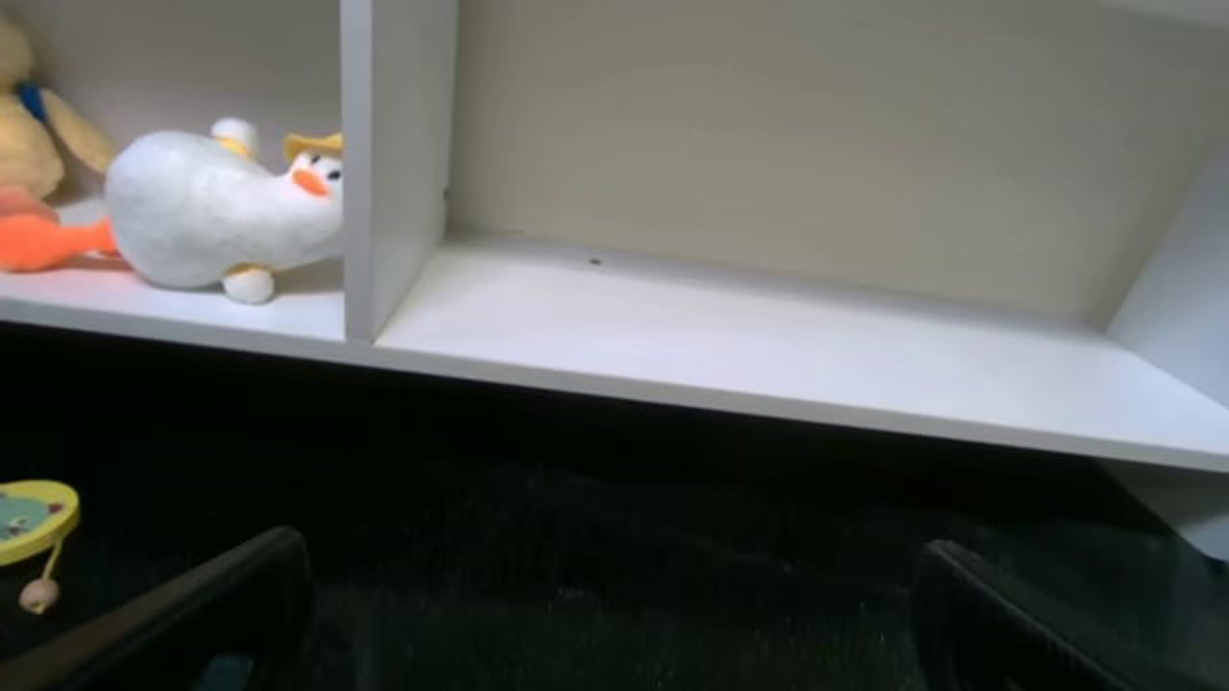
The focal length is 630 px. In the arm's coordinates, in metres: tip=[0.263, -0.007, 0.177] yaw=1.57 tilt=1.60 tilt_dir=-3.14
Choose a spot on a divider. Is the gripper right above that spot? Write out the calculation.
Divider: pixel (394, 173)
Going straight down, the gripper lands: below the picture
Error right in the picture ≈ -0.108 m
Error up in the picture ≈ 0.227 m
Picture right, in the arm's axes = (cos(yaw), sin(yaw)) = (cos(1.57), sin(1.57)) = (0.001, 1.000)
Picture up, in the arm's axes = (-sin(yaw), cos(yaw)) = (-1.000, 0.001)
Move = error right × picture right + error up × picture up = -0.108 × (0.001, 1.000) + 0.227 × (-1.000, 0.001) = (-0.227, -0.108) m
Goal = tip + move = (0.263, -0.007) + (-0.227, -0.108) = (0.036, -0.115) m
Distance to move = √((-0.227)² + (-0.108)²) = 0.251 m
Lined up (within 0.02 m)? 0.251 ≥ 0.02, so no
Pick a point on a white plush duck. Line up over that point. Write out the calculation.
White plush duck: pixel (219, 202)
Going straight down, the gripper lands: below the picture
Error right in the picture ≈ -0.185 m
Error up in the picture ≈ 0.212 m
Picture right, in the arm's axes = (cos(yaw), sin(yaw)) = (cos(1.57), sin(1.57)) = (0.001, 1.000)
Picture up, in the arm's axes = (-sin(yaw), cos(yaw)) = (-1.000, 0.001)
Move = error right × picture right + error up × picture up = -0.185 × (0.001, 1.000) + 0.212 × (-1.000, 0.001) = (-0.212, -0.185) m
Goal = tip + move = (0.263, -0.007) + (-0.212, -0.185) = (0.051, -0.192) m
Distance to move = √((-0.212)² + (-0.185)²) = 0.281 m
Lined up before the move (within 0.02 m)? 0.281 ≥ 0.02, so no
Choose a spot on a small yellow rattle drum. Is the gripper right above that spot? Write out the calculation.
Small yellow rattle drum: pixel (29, 519)
Going straight down, the gripper lands: below the picture
Error right in the picture ≈ -0.233 m
Error up in the picture ≈ 0.126 m
Picture right, in the arm's axes = (cos(yaw), sin(yaw)) = (cos(1.57), sin(1.57)) = (0.001, 1.000)
Picture up, in the arm's axes = (-sin(yaw), cos(yaw)) = (-1.000, 0.001)
Move = error right × picture right + error up × picture up = -0.233 × (0.001, 1.000) + 0.126 × (-1.000, 0.001) = (-0.126, -0.233) m
Goal = tip + move = (0.263, -0.007) + (-0.126, -0.233) = (0.137, -0.240) m
Distance to move = √((-0.126)² + (-0.233)²) = 0.265 m
Lined up (within 0.02 m)? 0.265 ≥ 0.02, so no
